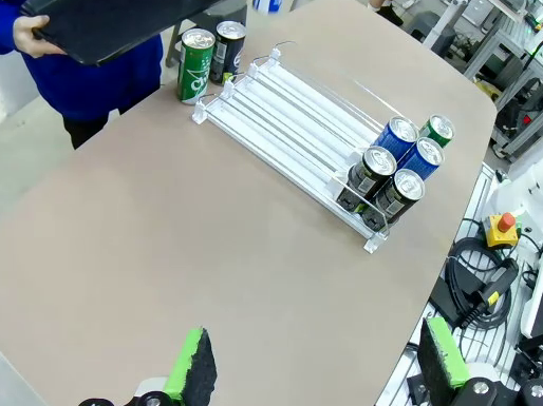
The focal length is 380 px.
Width of the blue can located at <398, 135> please. Measure in cm.

4.8 cm

